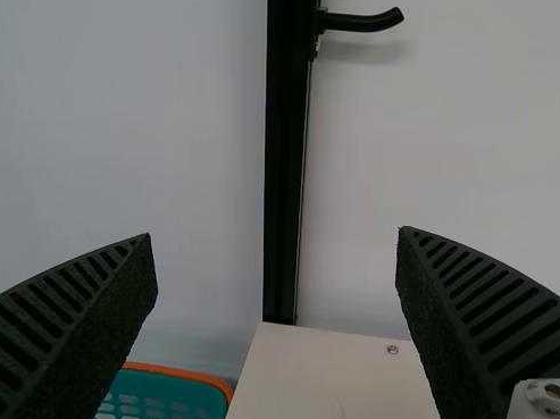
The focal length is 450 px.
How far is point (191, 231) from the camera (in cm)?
56.4
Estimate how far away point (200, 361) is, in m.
0.677
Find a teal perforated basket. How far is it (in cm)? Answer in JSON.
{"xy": [150, 417], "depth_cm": 56.5}
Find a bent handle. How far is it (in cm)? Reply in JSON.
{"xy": [362, 23], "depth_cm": 40.5}
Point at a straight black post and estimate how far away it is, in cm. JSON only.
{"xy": [285, 132], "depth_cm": 45.1}
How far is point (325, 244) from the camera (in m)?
0.560
